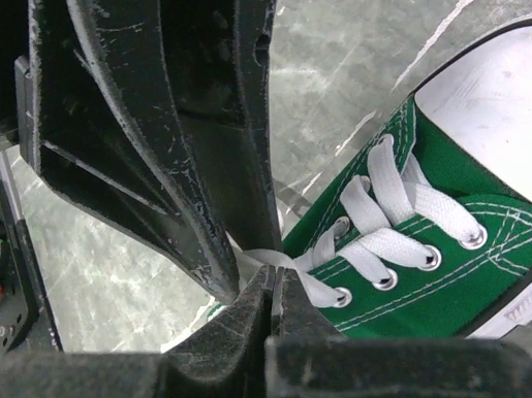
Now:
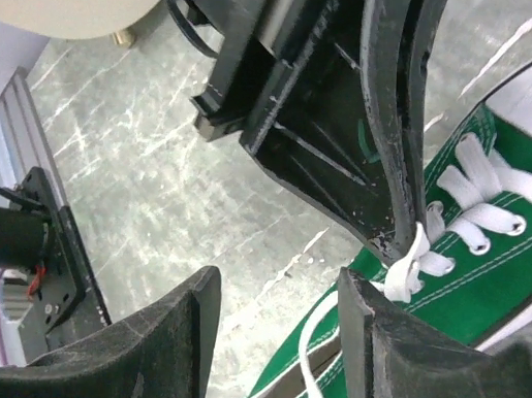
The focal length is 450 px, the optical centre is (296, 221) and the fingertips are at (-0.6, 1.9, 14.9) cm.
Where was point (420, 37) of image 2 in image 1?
[246, 18]
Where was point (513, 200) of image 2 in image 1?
[426, 227]
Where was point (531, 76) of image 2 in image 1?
[468, 65]
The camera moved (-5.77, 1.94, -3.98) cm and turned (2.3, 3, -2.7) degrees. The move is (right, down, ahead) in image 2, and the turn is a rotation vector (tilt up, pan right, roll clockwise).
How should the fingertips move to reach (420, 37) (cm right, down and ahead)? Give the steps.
Match in image 1: (246, 18)
Lens distortion: small
With the camera's turn undone = (246, 18) rotated by (-2.3, -3, 2.7) degrees = (232, 35)
Shift in x = 232 - 420 = -188 px
Pixels from centre = 232 - 296 = -64 px
Depth = (focal length · move right - pixels from centre · move ahead) / shift = (450 · (-5.77) - (-64) · (-3.98)) / (-188) = (-2596.5 - 254.72) / (-188) = -2851.22 / (-188) = 15.2 cm
Right of the camera = (x - centre x) · depth / focal length = (420 - 296) · 15.2 / 450 = 4.2 cm
Down from the camera = (y - centre y) · depth / focal length = (37 - 221) · 15.2 / 450 = -6.2 cm
Offset = (right, down, depth) - fingertips = (4.2, -6.2, 15.2) - (-0.6, 1.9, 14.9) = (4.8, -8.1, 0.3) cm
Would closing now pinch that exact spot? no
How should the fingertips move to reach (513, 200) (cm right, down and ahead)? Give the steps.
Match in image 1: (426, 227)
Lens distortion: small
With the camera's turn undone = (426, 227) rotated by (-2.3, -3, 2.7) degrees = (400, 250)
Shift in x = 400 - 513 = -113 px
Pixels from centre = 400 - 296 = 104 px
Depth = (focal length · move right - pixels from centre · move ahead) / shift = (450 · (-5.77) - 104 · (-3.98)) / (-113) = (-2596.5 - (-413.92)) / (-113) = -2182.58 / (-113) = 19.3 cm
Right of the camera = (x - centre x) · depth / focal length = (513 - 296) · 19.3 / 450 = 9.3 cm
Down from the camera = (y - centre y) · depth / focal length = (200 - 221) · 19.3 / 450 = -0.9 cm
Offset = (right, down, depth) - fingertips = (9.3, -0.9, 19.3) - (-0.6, 1.9, 14.9) = (9.9, -2.8, 4.4) cm
Would closing now pinch that exact spot? no
